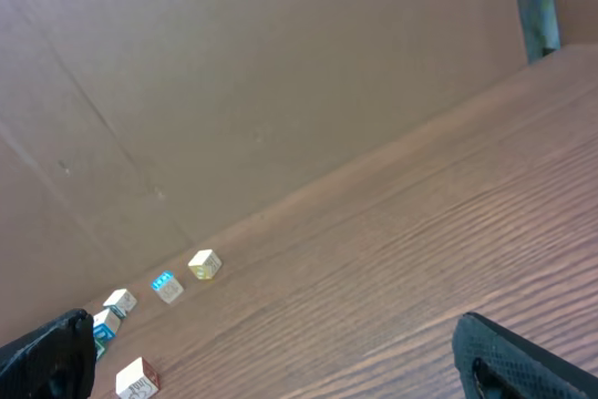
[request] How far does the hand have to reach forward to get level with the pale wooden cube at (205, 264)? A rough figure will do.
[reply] Around 35 centimeters.
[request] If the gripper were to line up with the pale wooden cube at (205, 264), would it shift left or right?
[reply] Left.
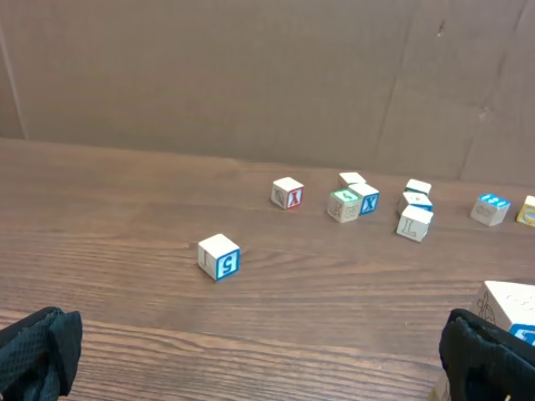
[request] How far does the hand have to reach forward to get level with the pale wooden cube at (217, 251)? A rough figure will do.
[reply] Around 22 centimeters.
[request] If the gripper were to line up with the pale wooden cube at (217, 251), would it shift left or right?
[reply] Left.
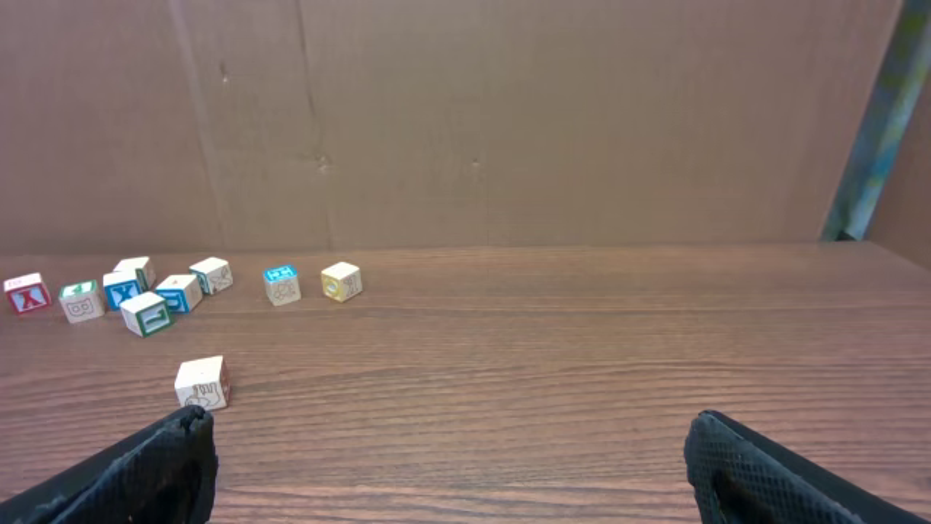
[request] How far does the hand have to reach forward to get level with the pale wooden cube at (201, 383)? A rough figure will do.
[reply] Around 21 centimeters.
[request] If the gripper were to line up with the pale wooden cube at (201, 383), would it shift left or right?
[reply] Left.
